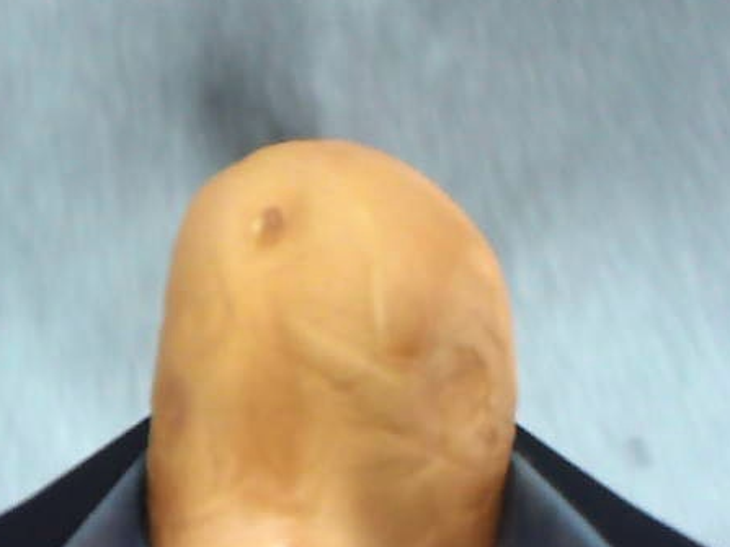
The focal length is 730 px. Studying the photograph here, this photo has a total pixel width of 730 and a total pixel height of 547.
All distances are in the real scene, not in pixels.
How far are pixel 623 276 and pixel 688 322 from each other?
0.020m

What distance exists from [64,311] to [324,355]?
0.373ft

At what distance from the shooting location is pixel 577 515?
96 mm

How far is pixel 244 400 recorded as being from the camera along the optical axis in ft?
0.293

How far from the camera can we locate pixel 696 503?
0.625ft

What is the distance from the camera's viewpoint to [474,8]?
0.549ft

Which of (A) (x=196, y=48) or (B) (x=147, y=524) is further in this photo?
(A) (x=196, y=48)

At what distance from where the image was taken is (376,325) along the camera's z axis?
9.0 cm

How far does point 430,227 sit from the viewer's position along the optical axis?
10.0 cm

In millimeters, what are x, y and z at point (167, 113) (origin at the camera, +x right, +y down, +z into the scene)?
(-46, -37, 171)

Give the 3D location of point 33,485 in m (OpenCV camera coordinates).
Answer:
(-0.086, 0.055, 0.188)

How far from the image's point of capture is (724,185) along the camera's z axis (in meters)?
0.175

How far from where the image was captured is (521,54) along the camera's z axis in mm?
169

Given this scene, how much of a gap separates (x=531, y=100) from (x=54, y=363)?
0.132m

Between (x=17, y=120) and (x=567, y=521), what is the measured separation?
0.484 ft

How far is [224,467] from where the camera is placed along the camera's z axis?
8.9cm

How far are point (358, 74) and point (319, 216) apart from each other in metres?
0.083

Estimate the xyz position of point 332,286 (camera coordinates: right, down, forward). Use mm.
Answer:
(-4, 2, 91)

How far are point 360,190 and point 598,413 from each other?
0.114 meters

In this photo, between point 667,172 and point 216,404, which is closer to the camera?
point 216,404

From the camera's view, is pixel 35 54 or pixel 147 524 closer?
pixel 147 524
